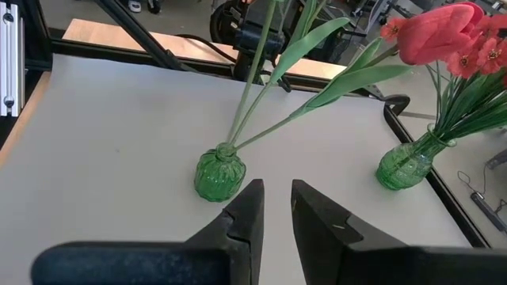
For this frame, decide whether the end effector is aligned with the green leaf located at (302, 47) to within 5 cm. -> No.
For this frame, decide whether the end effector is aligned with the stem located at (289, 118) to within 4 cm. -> Yes.
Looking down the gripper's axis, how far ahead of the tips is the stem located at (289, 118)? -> 155 mm.
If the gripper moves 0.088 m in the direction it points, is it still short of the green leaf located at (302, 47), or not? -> Yes.
